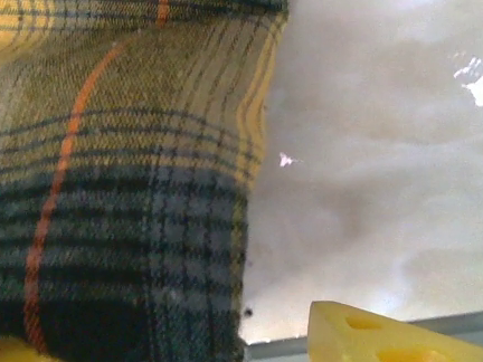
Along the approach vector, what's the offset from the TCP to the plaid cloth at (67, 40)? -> Estimated 3.8 centimeters.
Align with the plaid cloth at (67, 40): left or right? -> left
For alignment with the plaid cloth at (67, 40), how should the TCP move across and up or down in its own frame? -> The gripper should go 3.6 centimeters to the left and 5.2 centimeters up.
